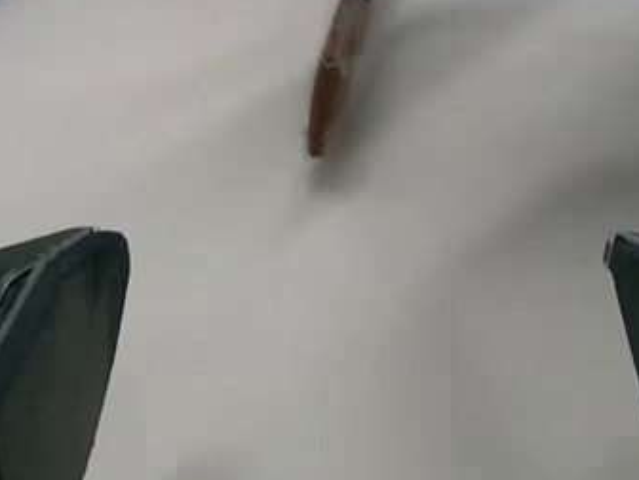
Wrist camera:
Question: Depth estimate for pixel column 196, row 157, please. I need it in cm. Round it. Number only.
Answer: 18

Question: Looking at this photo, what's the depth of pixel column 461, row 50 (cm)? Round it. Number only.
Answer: 21

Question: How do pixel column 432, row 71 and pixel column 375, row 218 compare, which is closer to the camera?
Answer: pixel column 375, row 218

